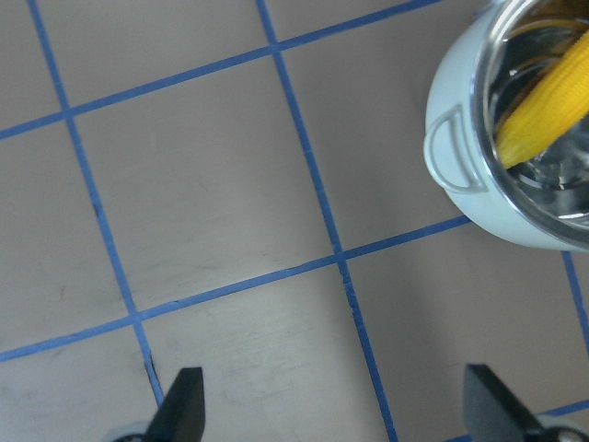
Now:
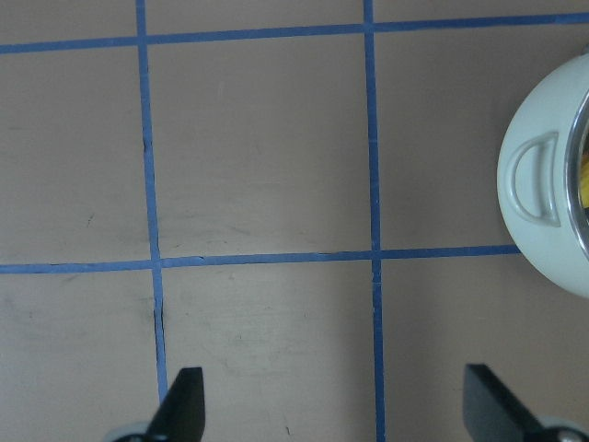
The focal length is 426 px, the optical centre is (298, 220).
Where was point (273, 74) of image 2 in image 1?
[198, 113]
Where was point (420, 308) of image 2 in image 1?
[394, 296]
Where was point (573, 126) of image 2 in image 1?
[471, 94]
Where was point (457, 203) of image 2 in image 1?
[402, 188]
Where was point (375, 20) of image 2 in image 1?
[278, 40]
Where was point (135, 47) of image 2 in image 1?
[63, 121]
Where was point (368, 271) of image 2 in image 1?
[337, 274]
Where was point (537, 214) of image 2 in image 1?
[466, 184]
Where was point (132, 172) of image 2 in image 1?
[91, 238]
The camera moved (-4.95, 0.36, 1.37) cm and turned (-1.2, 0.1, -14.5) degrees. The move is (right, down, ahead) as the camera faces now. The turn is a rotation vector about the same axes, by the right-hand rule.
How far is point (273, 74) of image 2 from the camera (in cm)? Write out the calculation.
Match in image 1: (198, 113)
Lens distortion: small
Without the rotation = (198, 113) rotated by (1.2, -0.1, 14.5) degrees = (228, 82)
Shift in x = 228 − 273 = -45 px
Pixels from centre = 228 − 298 = -70 px
Depth = (focal length × move right − pixels from centre × move ahead) / shift = (426 × (-4.95) − (-70) × 1.37) / (-45) = (-2108.7 − (-95.9)) / (-45) = -2012.8 / (-45) = 44.7 cm
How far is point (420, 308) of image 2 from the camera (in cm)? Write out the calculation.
Match in image 1: (394, 296)
Lens distortion: small
Without the rotation = (394, 296) rotated by (1.2, -0.1, 14.5) degrees = (372, 308)
Shift in x = 372 − 420 = -48 px
Pixels from centre = 372 − 298 = 74 px
Depth = (focal length × move right − pixels from centre × move ahead) / shift = (426 × (-4.95) − 74 × 1.37) / (-48) = (-2108.7 − 101.38) / (-48) = -2210.08 / (-48) = 46.0 cm
